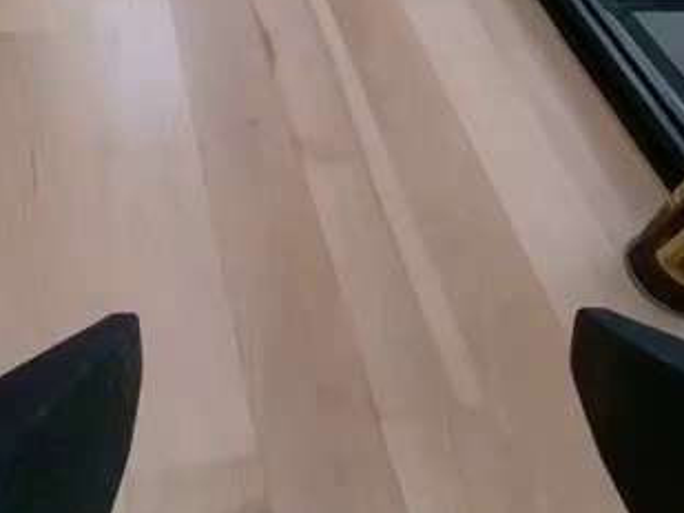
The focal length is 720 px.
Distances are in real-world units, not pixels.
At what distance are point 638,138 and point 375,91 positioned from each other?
14.9 cm

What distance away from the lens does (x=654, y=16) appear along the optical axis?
2.15 m

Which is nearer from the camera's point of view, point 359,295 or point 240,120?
point 359,295

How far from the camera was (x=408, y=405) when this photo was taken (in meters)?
0.28

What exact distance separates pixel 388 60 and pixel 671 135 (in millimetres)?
156

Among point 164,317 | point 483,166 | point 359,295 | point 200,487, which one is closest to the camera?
point 200,487

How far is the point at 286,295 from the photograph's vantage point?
0.980 feet

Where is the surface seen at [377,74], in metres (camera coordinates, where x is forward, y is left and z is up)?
(0.397, -0.019, 0.101)

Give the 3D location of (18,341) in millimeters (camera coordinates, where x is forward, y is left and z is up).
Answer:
(259, 121, -32)

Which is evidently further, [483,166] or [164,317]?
[483,166]

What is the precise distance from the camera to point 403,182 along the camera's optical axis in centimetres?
35.2

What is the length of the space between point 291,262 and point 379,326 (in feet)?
0.15

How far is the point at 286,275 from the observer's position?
305 mm

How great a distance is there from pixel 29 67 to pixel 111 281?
13.4cm

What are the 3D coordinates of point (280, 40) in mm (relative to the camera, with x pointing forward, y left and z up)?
(396, 35, 121)

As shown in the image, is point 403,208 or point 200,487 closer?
point 200,487

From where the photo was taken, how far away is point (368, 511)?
25.5 cm

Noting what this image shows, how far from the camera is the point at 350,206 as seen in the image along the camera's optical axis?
0.34 m

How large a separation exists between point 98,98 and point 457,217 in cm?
18.2

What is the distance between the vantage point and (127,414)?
0.323ft

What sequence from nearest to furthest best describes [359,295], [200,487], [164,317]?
[200,487] < [164,317] < [359,295]

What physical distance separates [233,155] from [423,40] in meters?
0.15

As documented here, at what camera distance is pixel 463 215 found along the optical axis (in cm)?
34.8
